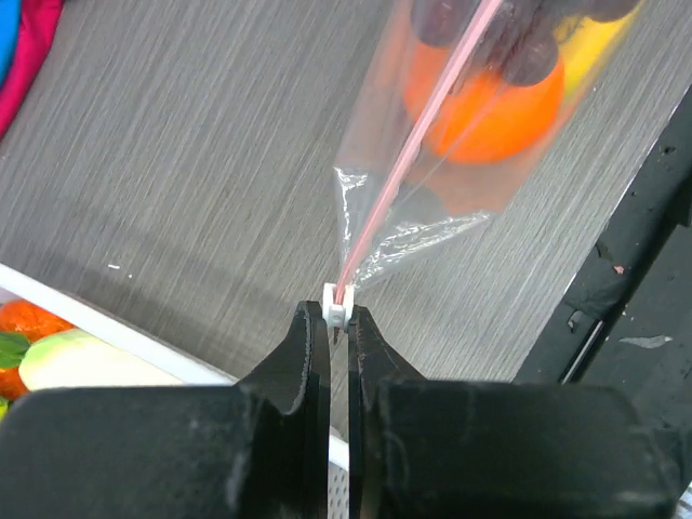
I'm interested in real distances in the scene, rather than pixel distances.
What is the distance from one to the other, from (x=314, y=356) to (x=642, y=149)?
0.331 meters

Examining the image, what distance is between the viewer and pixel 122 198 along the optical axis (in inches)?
14.36

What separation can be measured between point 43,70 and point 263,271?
0.885 feet

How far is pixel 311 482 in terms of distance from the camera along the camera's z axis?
67mm

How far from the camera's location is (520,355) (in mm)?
324

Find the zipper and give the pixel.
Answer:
(407, 162)

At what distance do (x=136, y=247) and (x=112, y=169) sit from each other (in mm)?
71

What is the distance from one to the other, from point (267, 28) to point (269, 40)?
0.010 m

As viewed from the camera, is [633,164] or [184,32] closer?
[633,164]

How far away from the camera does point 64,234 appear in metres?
0.372

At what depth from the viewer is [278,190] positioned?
0.347m

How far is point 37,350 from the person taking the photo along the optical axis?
0.273 m

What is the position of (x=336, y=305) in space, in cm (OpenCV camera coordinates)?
(-0.3, 1.4, 13.3)

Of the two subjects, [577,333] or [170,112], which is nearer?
[577,333]

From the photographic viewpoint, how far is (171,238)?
359 mm

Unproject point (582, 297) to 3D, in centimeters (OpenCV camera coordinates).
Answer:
(18.4, 2.8, 33.0)

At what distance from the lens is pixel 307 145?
34.4 centimetres

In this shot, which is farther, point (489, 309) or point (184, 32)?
point (184, 32)
